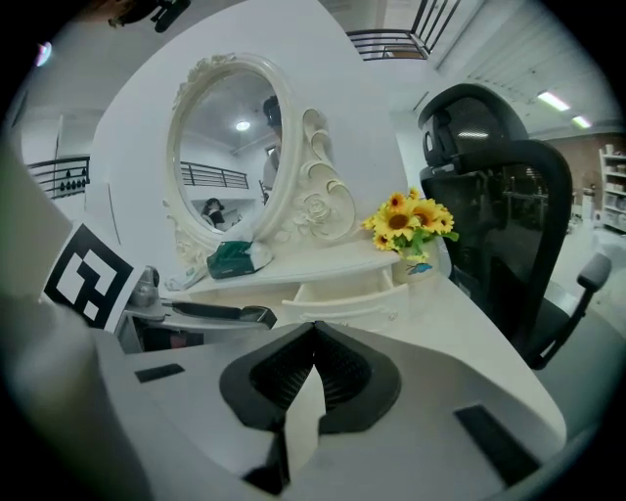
What's the camera depth reading for pixel x=418, y=351?
A. 5.7 cm
B. 10.3 cm
C. 3.1 cm
A. 5.7 cm
By how much does the camera's distance to pixel x=269, y=259 exceed its distance to pixel x=235, y=249?
A. 4.9 cm
B. 1.3 cm
C. 2.6 cm
D. 9.6 cm
A. 4.9 cm
I'd like to know the distance between pixel x=387, y=255 and pixel x=418, y=351.
A. 12.1 cm
B. 18.5 cm
B. 18.5 cm
please estimate depth for pixel x=375, y=271
A. 25.4 cm
B. 52.8 cm
C. 17.6 cm
D. 36.6 cm
A. 25.4 cm
How far is pixel x=331, y=290 beyond pixel x=324, y=377 as seen from the camera?
A. 32.1 cm
B. 18.5 cm
B. 18.5 cm
What's the 3D distance pixel x=375, y=271 to pixel x=324, y=377?
A. 20.1 cm
B. 12.3 cm
A. 20.1 cm
Pixel x=269, y=259 is how far from pixel x=235, y=249?
A. 91.5 cm
B. 9.0 cm
C. 42.2 cm
D. 19.4 cm
B. 9.0 cm
